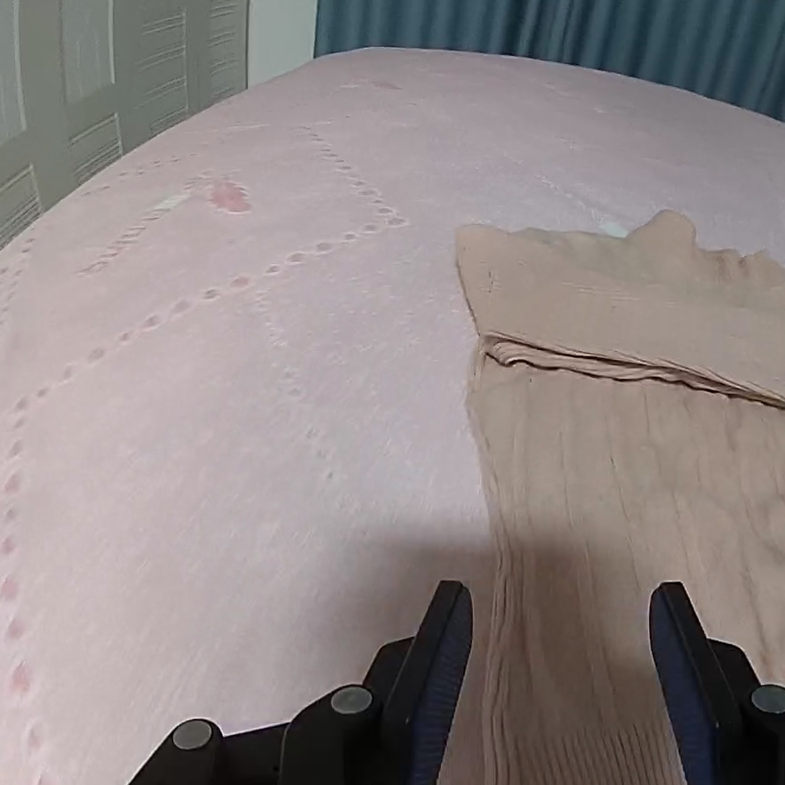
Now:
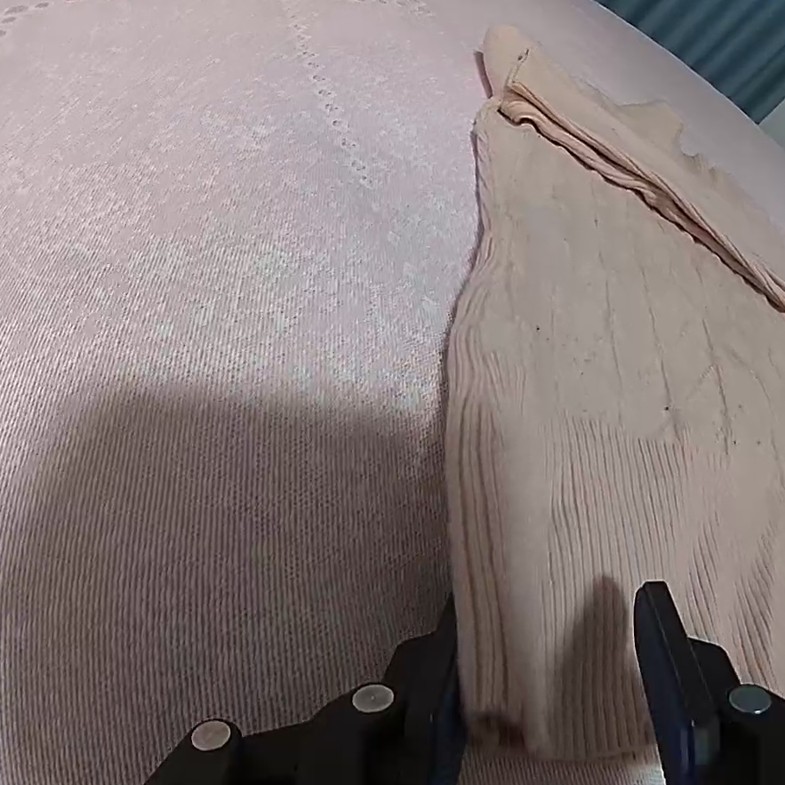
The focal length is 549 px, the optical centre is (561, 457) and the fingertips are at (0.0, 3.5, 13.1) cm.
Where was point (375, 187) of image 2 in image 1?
[380, 554]
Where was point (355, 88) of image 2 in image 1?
[340, 406]
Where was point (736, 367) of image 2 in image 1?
[781, 568]
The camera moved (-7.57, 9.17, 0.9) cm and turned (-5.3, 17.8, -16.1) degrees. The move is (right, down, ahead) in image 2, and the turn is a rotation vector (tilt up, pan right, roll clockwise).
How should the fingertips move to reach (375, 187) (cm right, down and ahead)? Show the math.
Match in image 1: (380, 554)
Lens distortion: too large to triangulate
Depth ≈ 18.0 cm
Right of the camera ≈ -7.0 cm
Down from the camera ≈ -10.2 cm
From the fingertips = (right, down, depth) - fingertips = (-7.0, -10.2, 18.0) - (0.0, 3.5, 13.1) = (-7.0, -13.7, 4.9) cm
If I closed now, would that point be between the fingertips? no
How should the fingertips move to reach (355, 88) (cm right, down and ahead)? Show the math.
Match in image 1: (340, 406)
Lens distortion: too large to triangulate
Depth ≈ 21.1 cm
Right of the camera ≈ -10.2 cm
Down from the camera ≈ -18.2 cm
From the fingertips = (right, down, depth) - fingertips = (-10.2, -18.2, 21.1) - (0.0, 3.5, 13.1) = (-10.2, -21.7, 8.0) cm
If I closed now, would that point be between the fingertips? no
